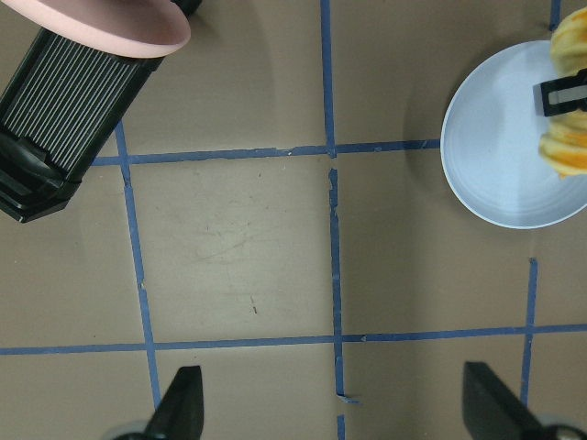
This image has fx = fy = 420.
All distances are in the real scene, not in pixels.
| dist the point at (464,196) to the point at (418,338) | 19.1 cm |
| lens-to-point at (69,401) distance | 56.9 cm |
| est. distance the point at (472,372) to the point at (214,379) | 48.1 cm |
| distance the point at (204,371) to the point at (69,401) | 19.2 cm |
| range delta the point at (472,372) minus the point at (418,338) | -40.4 cm |
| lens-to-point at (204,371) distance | 55.7 cm |
